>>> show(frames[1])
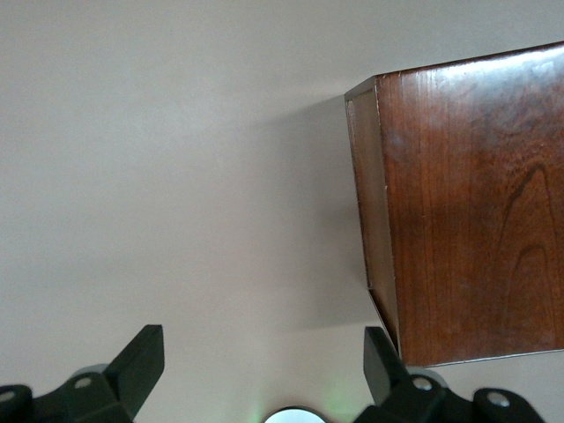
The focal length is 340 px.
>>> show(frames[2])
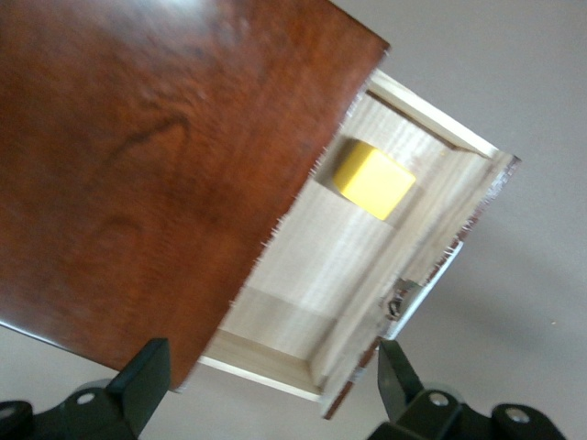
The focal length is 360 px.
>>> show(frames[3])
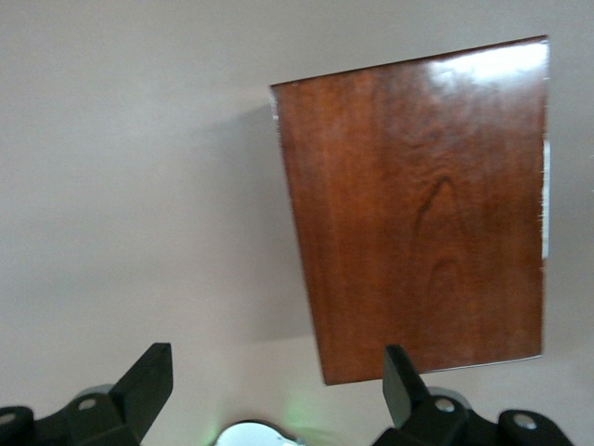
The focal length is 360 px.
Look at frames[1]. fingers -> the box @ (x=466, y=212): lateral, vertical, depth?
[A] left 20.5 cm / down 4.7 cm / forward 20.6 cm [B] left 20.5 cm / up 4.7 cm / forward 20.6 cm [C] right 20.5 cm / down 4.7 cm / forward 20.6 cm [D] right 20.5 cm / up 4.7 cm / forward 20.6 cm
D
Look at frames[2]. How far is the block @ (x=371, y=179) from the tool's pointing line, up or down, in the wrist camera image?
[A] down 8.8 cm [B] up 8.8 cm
B
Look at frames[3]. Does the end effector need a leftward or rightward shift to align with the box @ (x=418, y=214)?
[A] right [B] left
A
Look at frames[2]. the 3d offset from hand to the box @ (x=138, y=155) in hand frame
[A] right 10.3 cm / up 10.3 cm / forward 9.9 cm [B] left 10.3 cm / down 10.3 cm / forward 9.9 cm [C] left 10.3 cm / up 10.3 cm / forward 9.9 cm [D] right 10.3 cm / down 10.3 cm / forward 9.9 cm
C
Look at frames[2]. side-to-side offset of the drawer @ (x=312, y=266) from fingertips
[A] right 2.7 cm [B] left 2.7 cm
A
